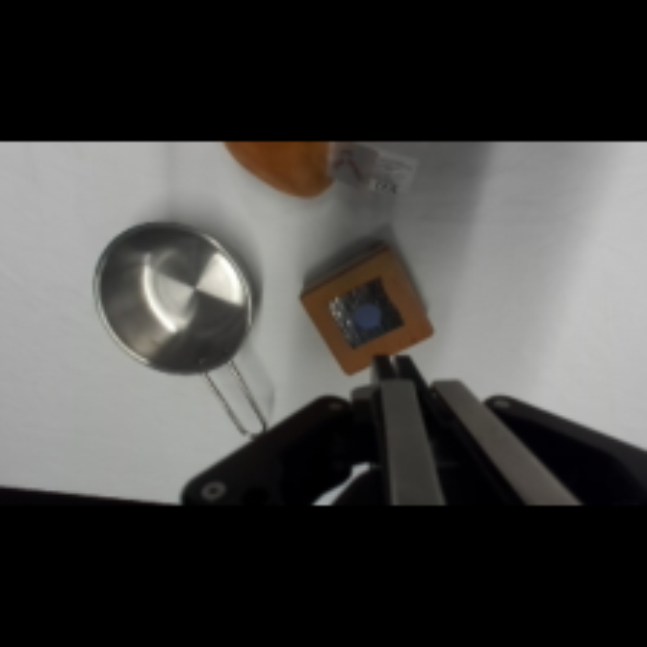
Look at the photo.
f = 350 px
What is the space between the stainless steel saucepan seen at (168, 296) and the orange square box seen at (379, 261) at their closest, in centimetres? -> 4.2 centimeters
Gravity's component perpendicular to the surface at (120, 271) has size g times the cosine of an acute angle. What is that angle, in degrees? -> 79°
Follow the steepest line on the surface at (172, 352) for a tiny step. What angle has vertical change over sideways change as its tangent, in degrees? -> 71°
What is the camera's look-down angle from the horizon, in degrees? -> 71°
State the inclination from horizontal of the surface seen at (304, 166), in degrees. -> 34°
